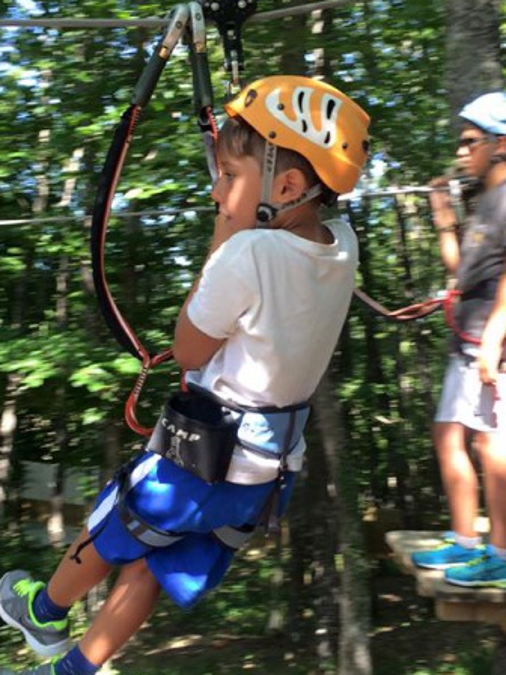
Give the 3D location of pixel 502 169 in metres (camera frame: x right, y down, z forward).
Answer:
(0.77, -0.52, 3.06)

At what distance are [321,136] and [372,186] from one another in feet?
16.8

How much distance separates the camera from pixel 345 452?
23.5 ft

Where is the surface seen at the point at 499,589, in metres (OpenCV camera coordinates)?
(0.77, 0.79, 3.01)

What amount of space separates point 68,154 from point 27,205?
1540 millimetres

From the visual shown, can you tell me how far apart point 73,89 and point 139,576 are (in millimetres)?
4457

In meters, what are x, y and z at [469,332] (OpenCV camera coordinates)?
(0.68, -0.02, 3.05)

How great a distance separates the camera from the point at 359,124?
6.88 feet

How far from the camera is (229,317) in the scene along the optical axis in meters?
1.96

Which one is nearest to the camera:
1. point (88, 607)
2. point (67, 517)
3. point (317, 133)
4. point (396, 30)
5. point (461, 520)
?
point (317, 133)

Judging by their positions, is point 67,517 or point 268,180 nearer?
point 268,180

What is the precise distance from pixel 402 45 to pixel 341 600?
4.07m

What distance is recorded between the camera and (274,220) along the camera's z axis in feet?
6.66

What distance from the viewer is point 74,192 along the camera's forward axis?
22.6 feet

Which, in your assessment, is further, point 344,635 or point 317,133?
point 344,635

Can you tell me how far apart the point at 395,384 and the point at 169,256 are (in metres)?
2.69

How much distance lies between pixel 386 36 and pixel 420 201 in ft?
4.47

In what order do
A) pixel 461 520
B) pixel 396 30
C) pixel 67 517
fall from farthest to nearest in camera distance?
pixel 67 517 > pixel 396 30 > pixel 461 520

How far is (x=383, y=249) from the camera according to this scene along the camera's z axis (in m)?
7.51

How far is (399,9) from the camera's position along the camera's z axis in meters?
5.82

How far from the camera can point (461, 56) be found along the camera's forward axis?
13.2 ft

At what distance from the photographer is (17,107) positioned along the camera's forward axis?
638cm

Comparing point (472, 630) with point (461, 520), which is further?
point (472, 630)
